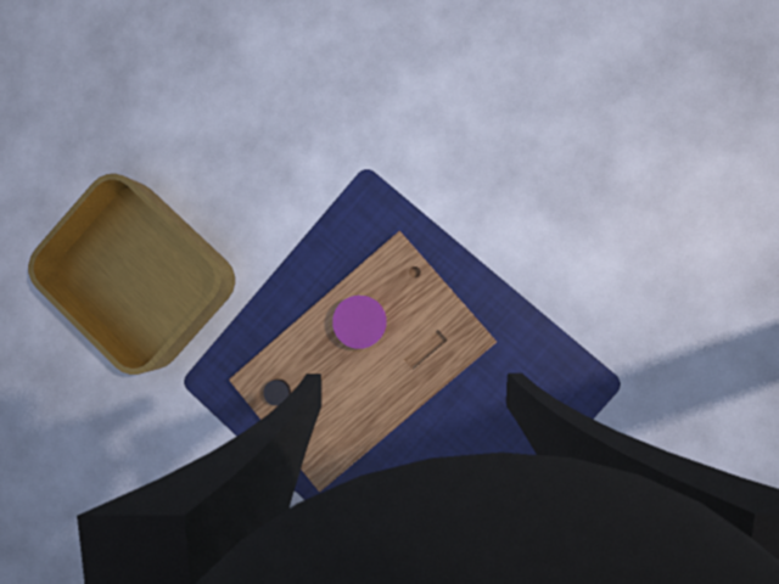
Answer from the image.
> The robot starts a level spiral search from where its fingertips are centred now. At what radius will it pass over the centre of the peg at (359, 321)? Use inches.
2.0 inches
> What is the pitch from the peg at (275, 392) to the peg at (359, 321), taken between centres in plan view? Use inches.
3.7 inches
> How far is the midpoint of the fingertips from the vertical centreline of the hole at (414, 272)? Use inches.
2.3 inches
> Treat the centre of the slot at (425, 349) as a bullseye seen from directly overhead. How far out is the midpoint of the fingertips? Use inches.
0.4 inches
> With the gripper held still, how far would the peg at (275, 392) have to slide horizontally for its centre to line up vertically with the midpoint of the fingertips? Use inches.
4.9 inches
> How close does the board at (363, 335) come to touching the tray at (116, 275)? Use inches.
2.0 inches
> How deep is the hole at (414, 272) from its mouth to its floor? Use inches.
0.2 inches
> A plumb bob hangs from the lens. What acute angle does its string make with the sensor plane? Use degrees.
85 degrees
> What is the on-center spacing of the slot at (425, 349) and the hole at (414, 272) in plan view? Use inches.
2.6 inches
